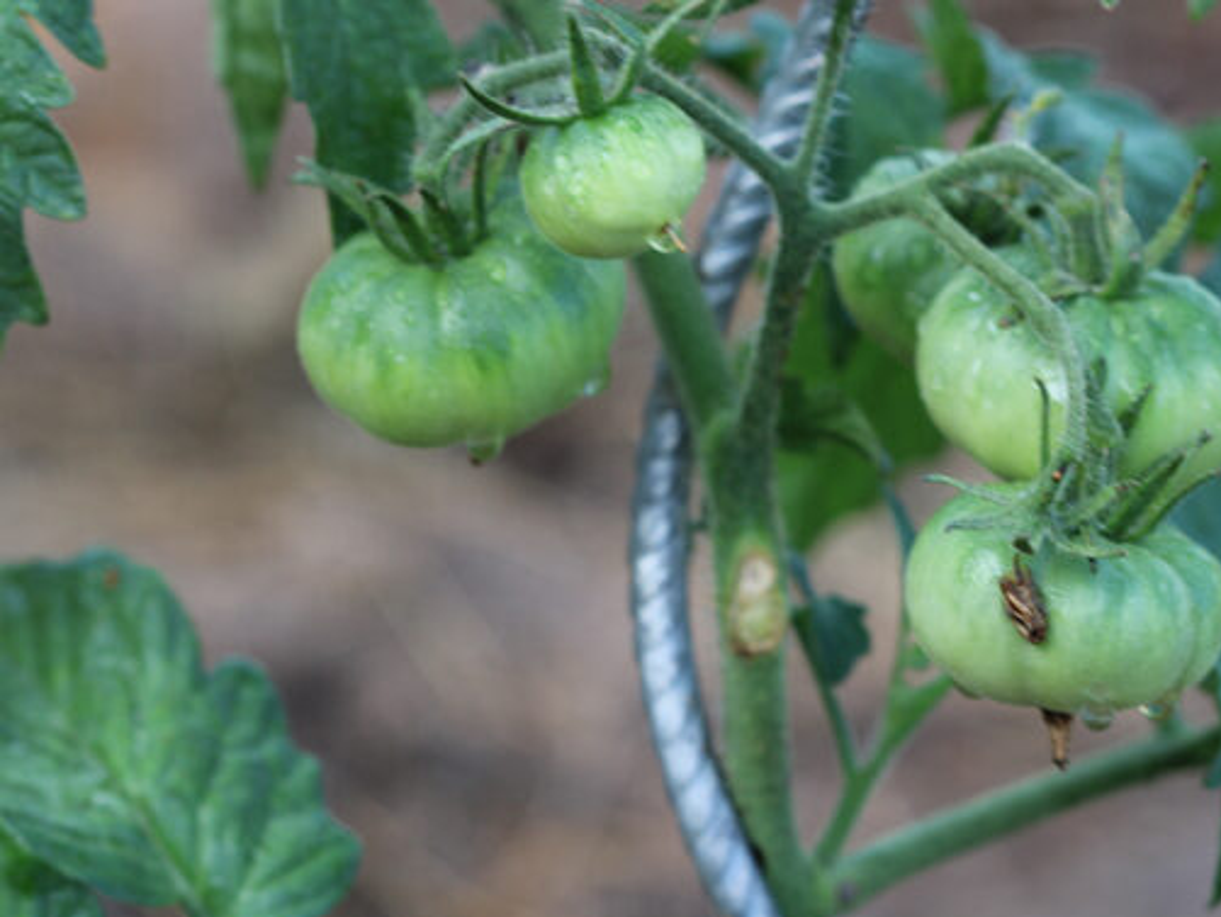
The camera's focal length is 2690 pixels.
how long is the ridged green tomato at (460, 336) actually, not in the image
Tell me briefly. Maybe 0.054 metres.
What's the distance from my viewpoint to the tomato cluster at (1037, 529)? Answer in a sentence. The camera is 0.412 metres from the tomato cluster at (1037, 529).
